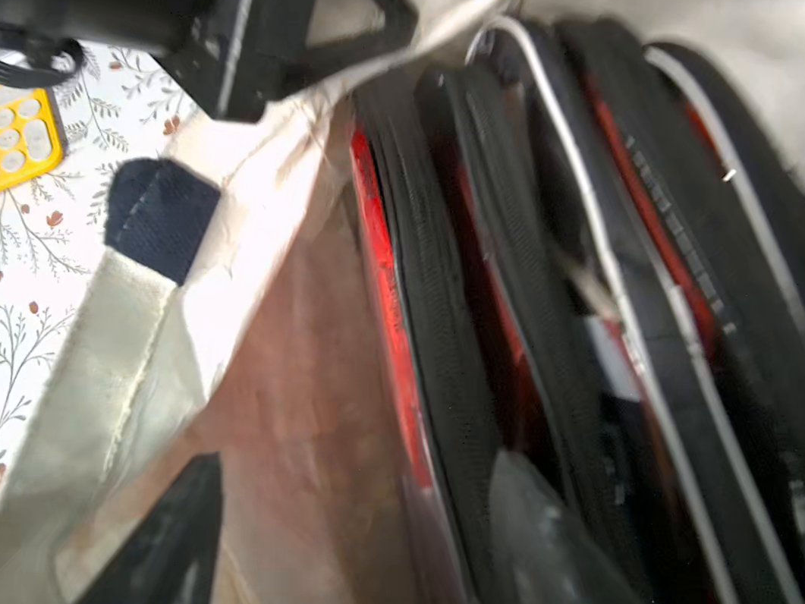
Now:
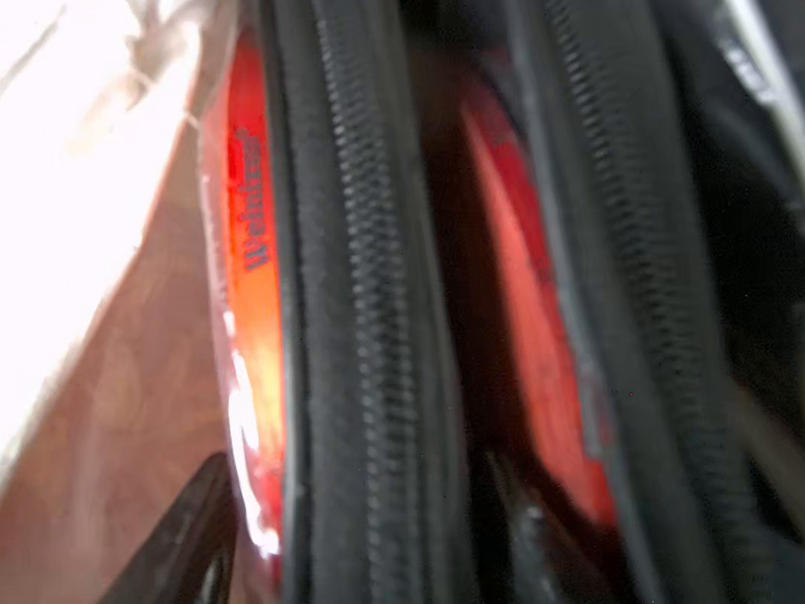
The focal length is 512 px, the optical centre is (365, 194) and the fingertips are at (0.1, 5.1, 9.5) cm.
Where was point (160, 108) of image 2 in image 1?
[315, 151]
